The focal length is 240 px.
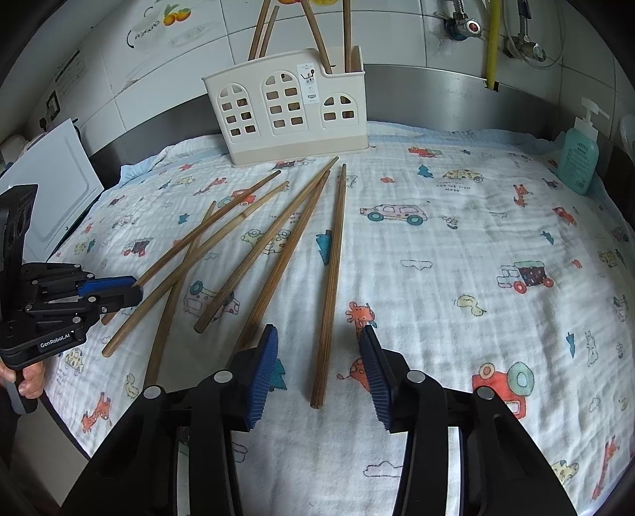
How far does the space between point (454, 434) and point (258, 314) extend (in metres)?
0.129

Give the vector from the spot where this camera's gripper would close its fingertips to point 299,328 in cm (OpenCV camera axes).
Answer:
(-1.1, -0.3, 0.9)

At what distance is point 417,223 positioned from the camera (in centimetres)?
18.2

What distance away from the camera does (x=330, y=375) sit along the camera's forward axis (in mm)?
118

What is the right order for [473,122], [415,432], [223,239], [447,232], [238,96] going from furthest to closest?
[473,122] > [238,96] > [223,239] > [447,232] > [415,432]

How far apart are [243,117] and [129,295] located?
0.780 feet

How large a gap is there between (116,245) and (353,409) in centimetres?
32.8

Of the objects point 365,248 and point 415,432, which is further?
point 365,248

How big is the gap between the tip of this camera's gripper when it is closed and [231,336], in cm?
5.4

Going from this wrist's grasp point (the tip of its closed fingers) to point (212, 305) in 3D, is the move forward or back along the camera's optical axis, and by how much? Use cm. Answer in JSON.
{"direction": "forward", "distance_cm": 2.5}

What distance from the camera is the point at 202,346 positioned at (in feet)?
0.449

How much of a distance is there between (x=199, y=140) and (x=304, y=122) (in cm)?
25.0

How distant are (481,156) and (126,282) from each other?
0.441 metres

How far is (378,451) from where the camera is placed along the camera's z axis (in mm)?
88

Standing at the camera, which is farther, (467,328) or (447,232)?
(447,232)

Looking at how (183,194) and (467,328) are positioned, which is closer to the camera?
(467,328)

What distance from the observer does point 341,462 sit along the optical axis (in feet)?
0.285

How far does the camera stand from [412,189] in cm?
21.4

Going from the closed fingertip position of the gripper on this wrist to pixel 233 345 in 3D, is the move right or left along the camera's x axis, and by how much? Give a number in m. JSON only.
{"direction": "left", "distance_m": 0.051}

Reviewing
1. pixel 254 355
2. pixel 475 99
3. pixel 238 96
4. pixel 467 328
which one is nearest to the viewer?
pixel 254 355

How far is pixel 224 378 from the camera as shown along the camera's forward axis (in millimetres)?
74

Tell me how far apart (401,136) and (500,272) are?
26.5 centimetres

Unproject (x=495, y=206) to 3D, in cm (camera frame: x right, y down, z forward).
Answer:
(17.3, -6.2, 18.4)

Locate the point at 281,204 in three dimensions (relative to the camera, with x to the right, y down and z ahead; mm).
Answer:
(-33, -62, 224)

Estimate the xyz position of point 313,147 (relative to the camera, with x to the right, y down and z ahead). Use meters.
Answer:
(-0.004, -0.153, 0.280)

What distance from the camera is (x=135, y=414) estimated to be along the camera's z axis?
50 millimetres

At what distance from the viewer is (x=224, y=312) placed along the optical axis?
15.1 centimetres
